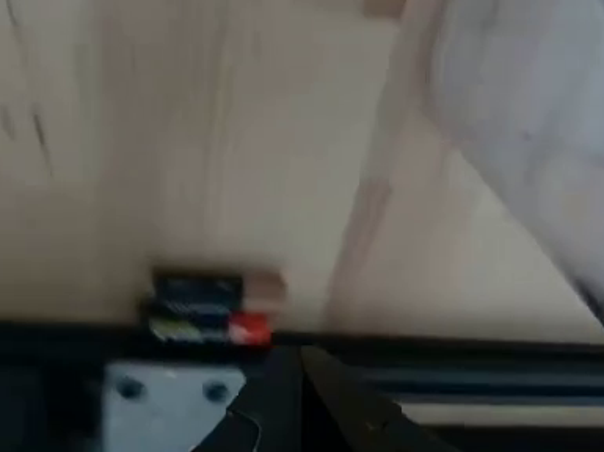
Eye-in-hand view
Operator: What is the length of the Duracell battery at x=192, y=292 at its widest or tallest, whichever is longer? [inches]
Robot: 1.9 inches
Operator: Could you tell me the width of the Duracell battery at x=192, y=292? [inches]
Robot: 0.6 inches
Operator: Distance of the Duracell battery at x=192, y=292 from the lens? [inches]
Robot: 7.1 inches
